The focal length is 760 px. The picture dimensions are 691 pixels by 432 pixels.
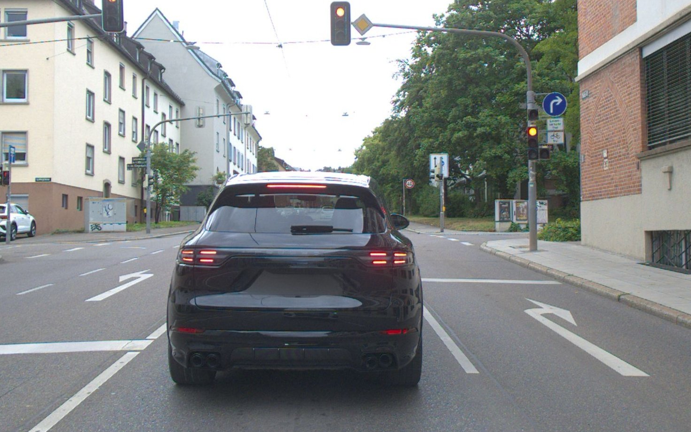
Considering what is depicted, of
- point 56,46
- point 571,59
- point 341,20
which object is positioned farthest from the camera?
point 56,46

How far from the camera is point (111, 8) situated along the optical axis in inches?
743

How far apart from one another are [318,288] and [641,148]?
12.8 meters

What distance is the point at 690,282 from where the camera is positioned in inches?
483

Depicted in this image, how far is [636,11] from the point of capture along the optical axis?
53.3 ft

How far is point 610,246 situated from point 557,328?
9.96 meters

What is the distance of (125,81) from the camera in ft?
163

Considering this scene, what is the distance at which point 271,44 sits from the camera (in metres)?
27.7

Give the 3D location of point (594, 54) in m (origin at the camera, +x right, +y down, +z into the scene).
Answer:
(6.21, -3.83, 18.78)

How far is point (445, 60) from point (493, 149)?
596 cm

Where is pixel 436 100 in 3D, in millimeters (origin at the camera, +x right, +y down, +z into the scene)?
(5268, -6405, 43898)

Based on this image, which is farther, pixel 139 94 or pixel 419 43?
pixel 139 94

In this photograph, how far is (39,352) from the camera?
24.6 feet

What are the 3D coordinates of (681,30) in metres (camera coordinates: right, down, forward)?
(6.41, -3.37, 14.32)

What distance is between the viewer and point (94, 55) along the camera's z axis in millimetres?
43215

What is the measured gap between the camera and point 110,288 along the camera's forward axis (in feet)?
41.7

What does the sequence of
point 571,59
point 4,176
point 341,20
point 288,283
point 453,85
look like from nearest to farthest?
point 288,283, point 341,20, point 571,59, point 4,176, point 453,85

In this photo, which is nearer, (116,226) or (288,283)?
(288,283)

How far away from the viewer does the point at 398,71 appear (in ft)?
177

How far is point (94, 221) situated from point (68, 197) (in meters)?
2.43

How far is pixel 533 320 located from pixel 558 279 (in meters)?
5.06

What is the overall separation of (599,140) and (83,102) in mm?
30728

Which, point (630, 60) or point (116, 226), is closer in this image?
point (630, 60)
